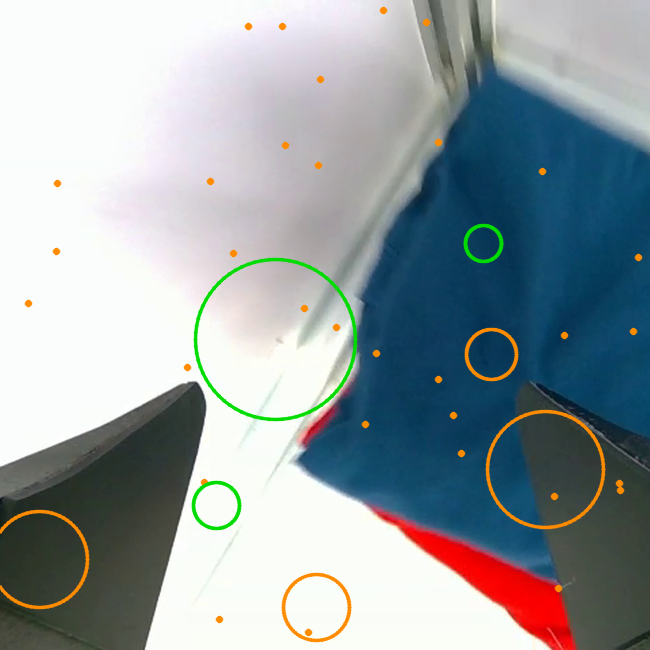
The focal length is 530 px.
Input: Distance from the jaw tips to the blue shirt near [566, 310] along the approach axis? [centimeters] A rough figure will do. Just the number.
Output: 6
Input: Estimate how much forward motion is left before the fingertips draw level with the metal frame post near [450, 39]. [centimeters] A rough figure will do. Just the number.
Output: 24
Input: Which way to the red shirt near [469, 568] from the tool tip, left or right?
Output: right
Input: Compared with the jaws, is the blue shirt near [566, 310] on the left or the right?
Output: right
